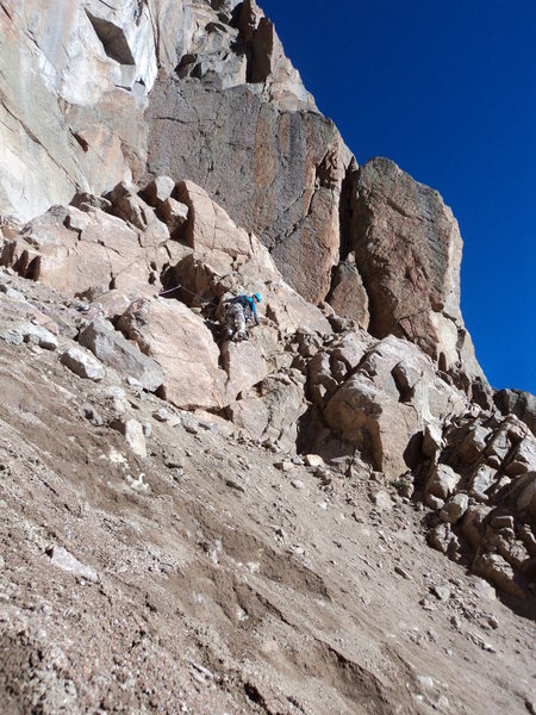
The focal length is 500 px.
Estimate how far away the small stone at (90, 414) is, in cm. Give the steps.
Opposite edges: (82, 404), (100, 426)
Physical span: about 33.6 cm
Apparent span = sqrt((100 - 82)^2 + (426 - 404)^2) = 28 px
Distance = focal length * physical span / apparent span = 500 * 33.6 / 28 = 600.0 cm
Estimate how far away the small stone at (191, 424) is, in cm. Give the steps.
Opposite edges: (183, 415), (197, 433)
Physical span: about 38.5 cm
Apparent span = sqrt((197 - 183)^2 + (433 - 415)^2) = 23 px
Distance = focal length * physical span / apparent span = 500 * 38.5 / 23 = 837.0 cm
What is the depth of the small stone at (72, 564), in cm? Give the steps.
Opposite edges: (48, 548), (95, 582)
Physical span: about 40.0 cm
Apparent span = sqrt((95 - 48)^2 + (582 - 548)^2) = 58 px
Distance = focal length * physical span / apparent span = 500 * 40.0 / 58 = 344.8 cm
